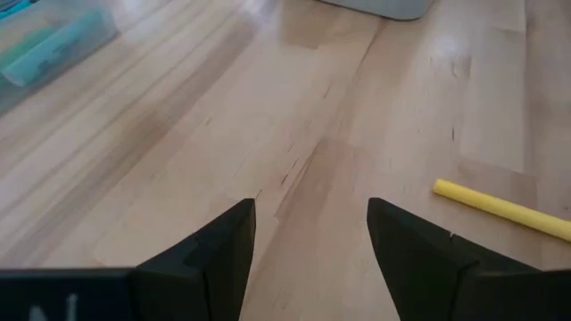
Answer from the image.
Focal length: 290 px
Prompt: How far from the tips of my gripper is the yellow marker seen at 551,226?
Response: Close to 14.6 cm.

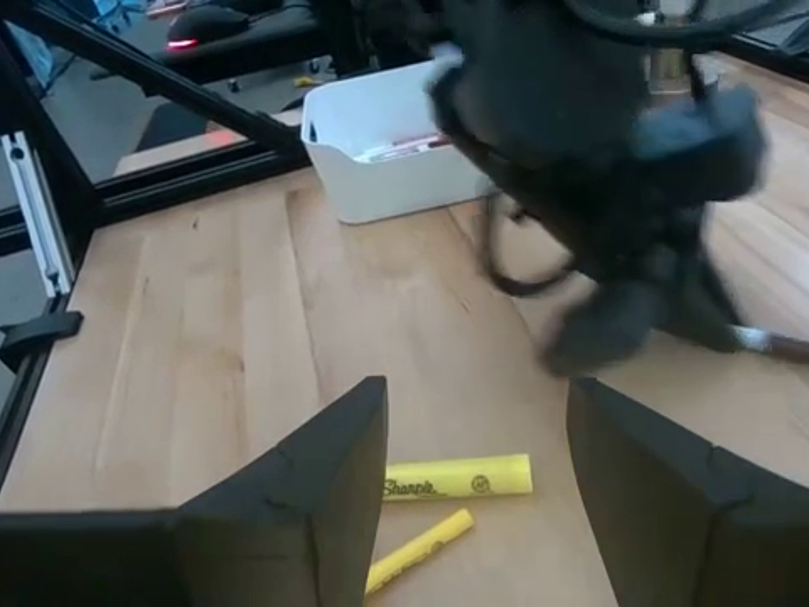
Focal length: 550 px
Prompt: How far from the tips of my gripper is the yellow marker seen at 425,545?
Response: Close to 16.6 cm.

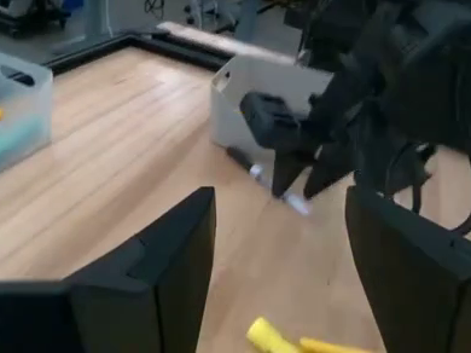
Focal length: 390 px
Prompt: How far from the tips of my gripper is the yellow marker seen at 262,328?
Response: Close to 21.7 cm.

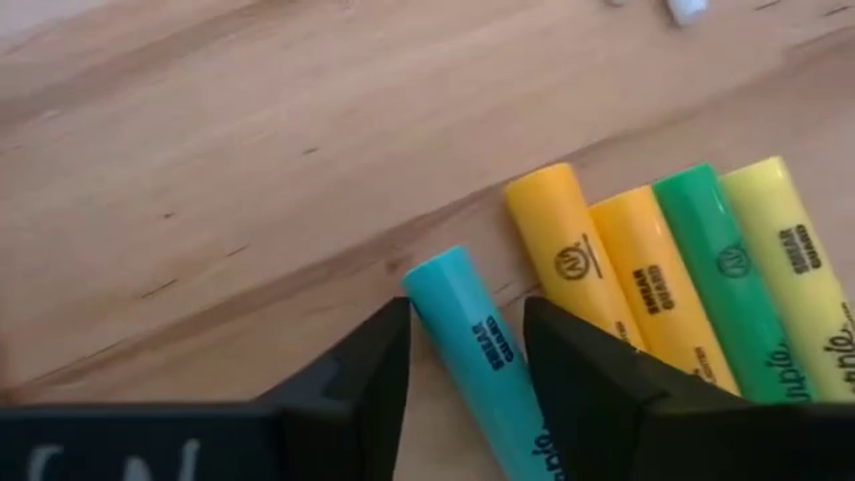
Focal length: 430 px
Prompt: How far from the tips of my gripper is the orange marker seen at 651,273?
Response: Close to 4.6 cm.

